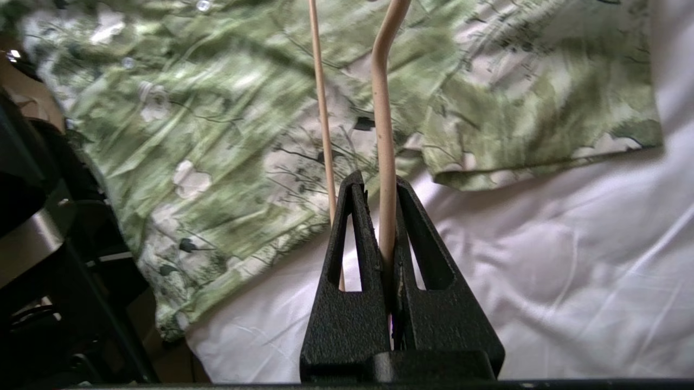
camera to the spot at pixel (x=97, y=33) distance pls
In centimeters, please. approximately 39.1cm
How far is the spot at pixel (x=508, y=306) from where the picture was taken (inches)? approximately 11.2in
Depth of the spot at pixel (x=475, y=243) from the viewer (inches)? approximately 11.5in
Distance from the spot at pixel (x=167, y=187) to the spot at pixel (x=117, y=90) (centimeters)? approximately 12.5cm
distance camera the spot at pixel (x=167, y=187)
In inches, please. approximately 14.4in
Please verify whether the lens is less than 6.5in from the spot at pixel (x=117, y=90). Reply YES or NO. NO
